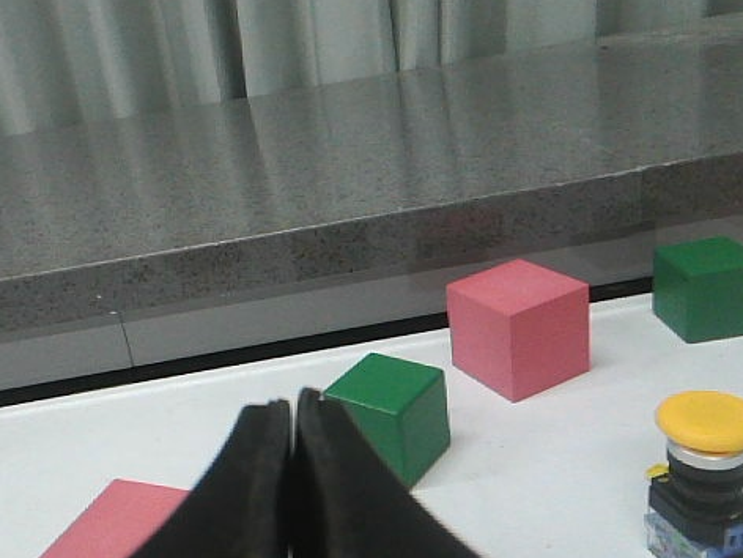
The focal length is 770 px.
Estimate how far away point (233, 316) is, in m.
0.549
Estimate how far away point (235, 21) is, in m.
1.109
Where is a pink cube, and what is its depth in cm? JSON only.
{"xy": [518, 316], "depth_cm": 44.5}
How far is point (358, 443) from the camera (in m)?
0.097
